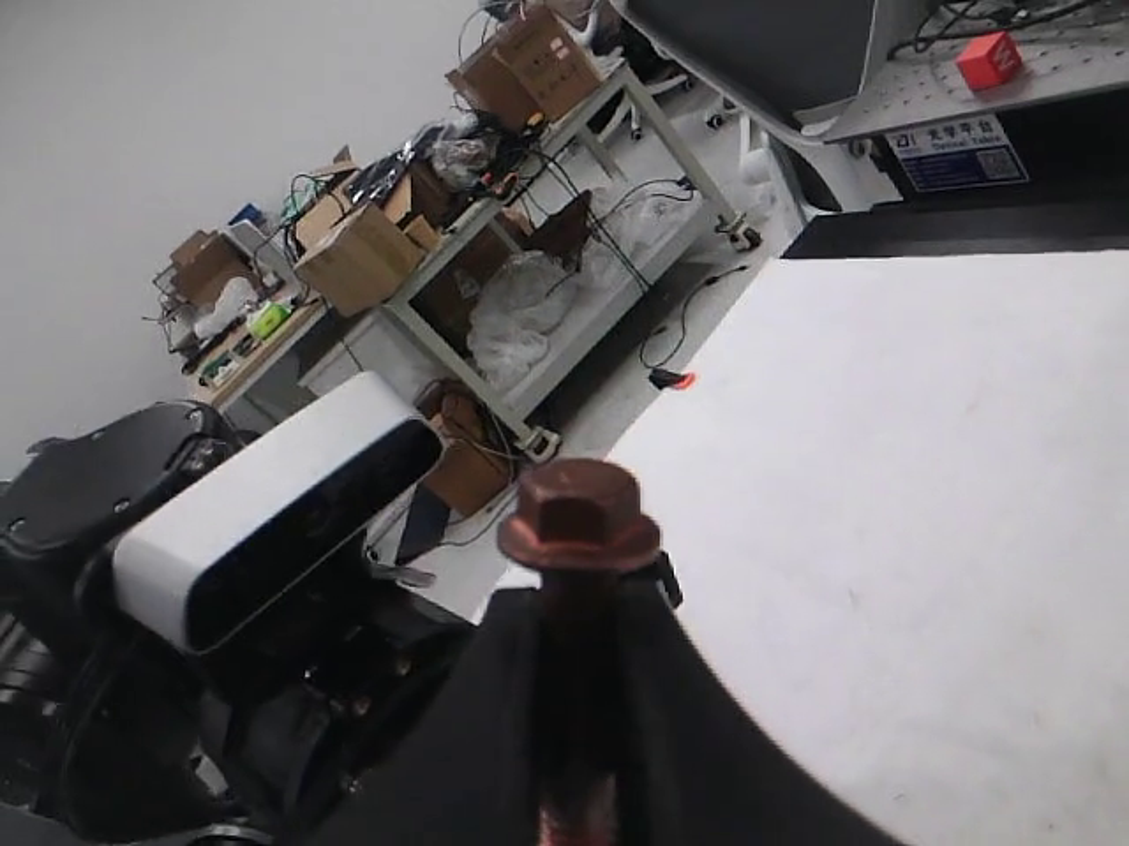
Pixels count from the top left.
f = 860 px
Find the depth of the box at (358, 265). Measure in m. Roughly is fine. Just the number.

2.03

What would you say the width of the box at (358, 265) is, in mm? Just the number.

254

